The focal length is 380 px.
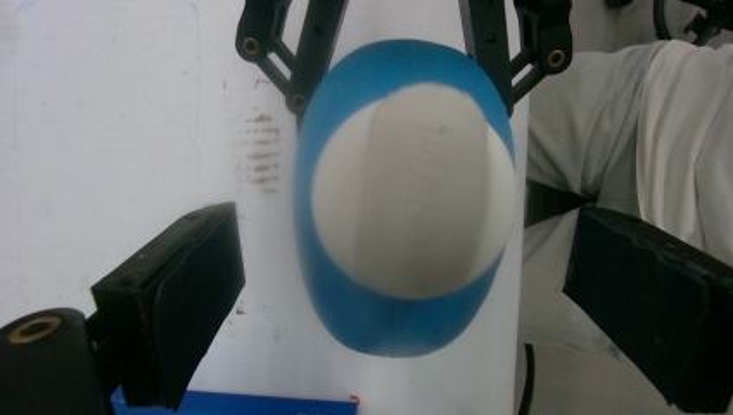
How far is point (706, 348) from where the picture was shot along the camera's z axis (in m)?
0.060

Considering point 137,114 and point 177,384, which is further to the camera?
point 137,114

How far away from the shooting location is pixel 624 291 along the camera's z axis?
0.076 metres

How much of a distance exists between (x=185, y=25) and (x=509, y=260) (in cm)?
36.5

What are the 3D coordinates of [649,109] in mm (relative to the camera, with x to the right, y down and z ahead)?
(311, -108, 410)

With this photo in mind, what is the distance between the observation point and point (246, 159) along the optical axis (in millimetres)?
345

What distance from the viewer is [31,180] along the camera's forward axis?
0.357m

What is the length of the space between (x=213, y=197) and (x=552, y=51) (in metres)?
0.309

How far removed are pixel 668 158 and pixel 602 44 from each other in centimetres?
78.8

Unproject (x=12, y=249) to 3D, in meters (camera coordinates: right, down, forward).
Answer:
(-0.342, 0.041, 0.361)

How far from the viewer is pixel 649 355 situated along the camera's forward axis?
0.233 ft

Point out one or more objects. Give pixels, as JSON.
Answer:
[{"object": "cap", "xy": [414, 185]}]

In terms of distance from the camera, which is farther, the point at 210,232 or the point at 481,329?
the point at 481,329

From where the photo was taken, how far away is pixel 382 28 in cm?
33.4

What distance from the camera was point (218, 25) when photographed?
341mm

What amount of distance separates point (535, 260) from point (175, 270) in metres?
0.488

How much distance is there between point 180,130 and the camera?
13.66 inches
